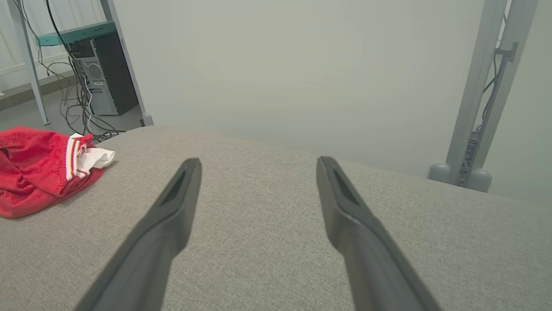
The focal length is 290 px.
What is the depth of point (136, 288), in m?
0.060
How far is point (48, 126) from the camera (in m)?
1.813
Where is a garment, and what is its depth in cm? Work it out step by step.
Position in the image: (37, 169)
Edges: (29, 128), (52, 205)
Span in the image = √((52 − 29)² + (205 − 128)²) = 80 px
Real span ≈ 11.6 cm
Depth = focal length × real span / span in the image = 290 × 11.6 / 80 = 42.0 cm
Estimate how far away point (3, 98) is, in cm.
226.1
